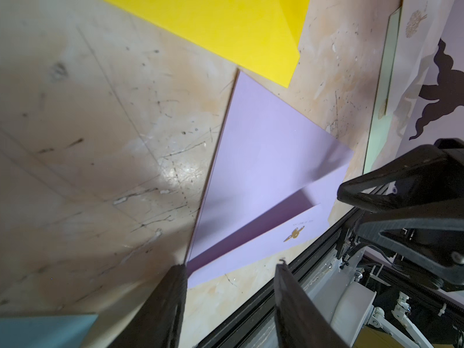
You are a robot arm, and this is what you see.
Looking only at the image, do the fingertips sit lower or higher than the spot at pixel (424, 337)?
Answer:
Higher
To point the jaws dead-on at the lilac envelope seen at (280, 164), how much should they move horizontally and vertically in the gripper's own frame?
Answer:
0.038 meters right, 0.027 meters up
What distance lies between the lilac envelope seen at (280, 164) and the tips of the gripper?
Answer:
About 0.077 meters
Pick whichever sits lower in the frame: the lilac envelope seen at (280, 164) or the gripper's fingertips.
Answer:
The gripper's fingertips
